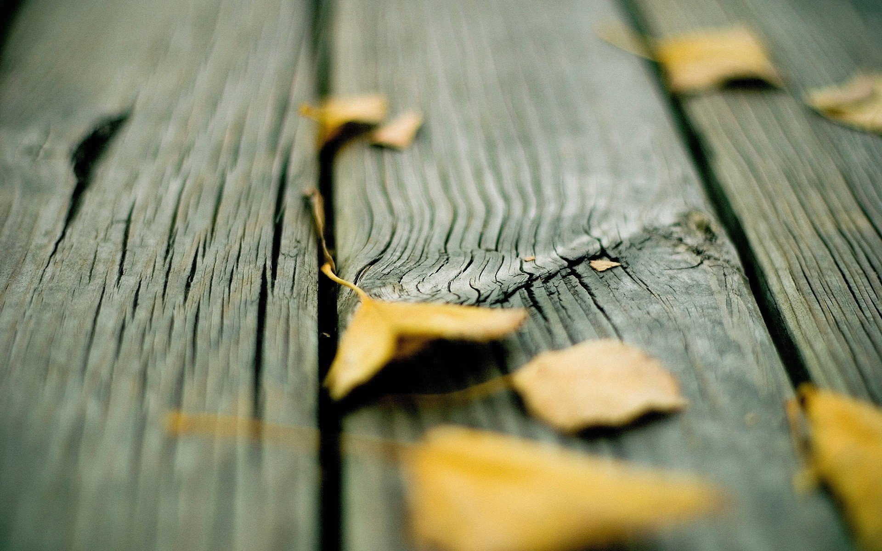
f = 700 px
Which object lies further away from the lens, the dark crevice in wood near column 87, row 165 or the blurred leaf in foreground near column 596, row 386?
=> The dark crevice in wood
